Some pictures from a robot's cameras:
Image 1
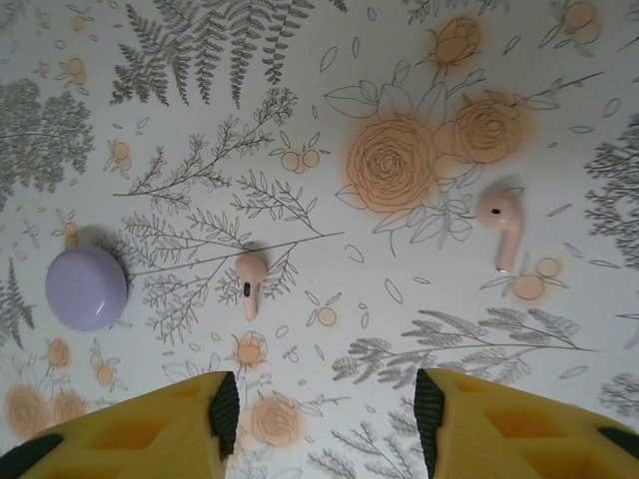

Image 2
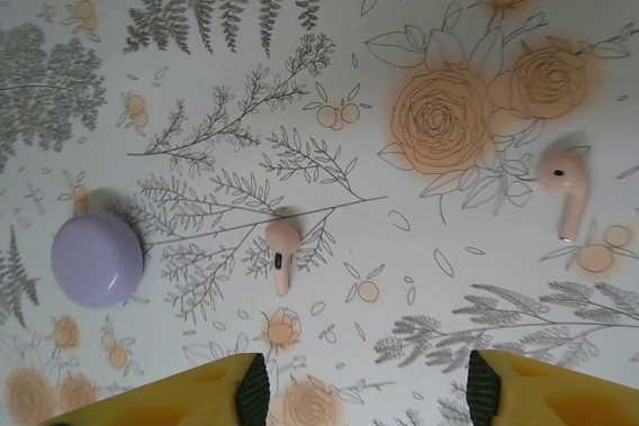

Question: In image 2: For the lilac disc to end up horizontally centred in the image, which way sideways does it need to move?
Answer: right

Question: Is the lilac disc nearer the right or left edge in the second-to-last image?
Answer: left

